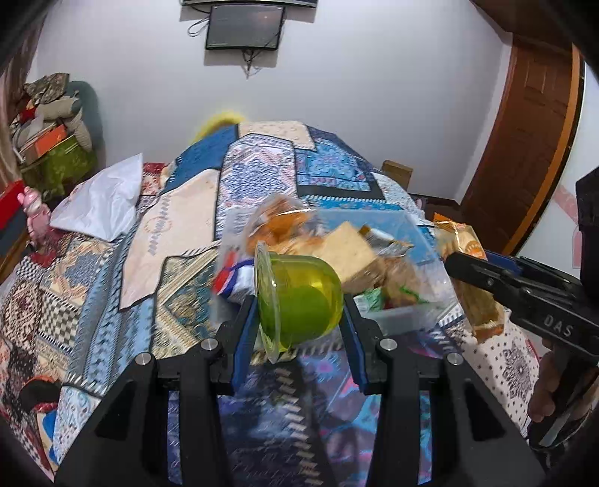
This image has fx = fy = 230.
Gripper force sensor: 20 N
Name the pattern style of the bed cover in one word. Patchwork
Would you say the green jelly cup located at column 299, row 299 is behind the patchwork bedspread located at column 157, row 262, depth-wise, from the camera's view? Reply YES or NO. NO.
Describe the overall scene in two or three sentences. A black gripper holds a small clear cup with green contents above a bed with a multicoloured cover. Behind it is a clear plastic bin of packaged items, with a white bag off to the left. A pale wall with a dark screen and a brown door are in the background.
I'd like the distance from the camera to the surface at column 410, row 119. 132.9 centimeters.
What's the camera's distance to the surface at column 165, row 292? 25.7 centimeters.
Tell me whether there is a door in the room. Yes, there is a door on the right side.
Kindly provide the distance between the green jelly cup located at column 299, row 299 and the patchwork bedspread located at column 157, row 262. 29.4 centimeters.
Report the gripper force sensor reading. It reads 20 N.
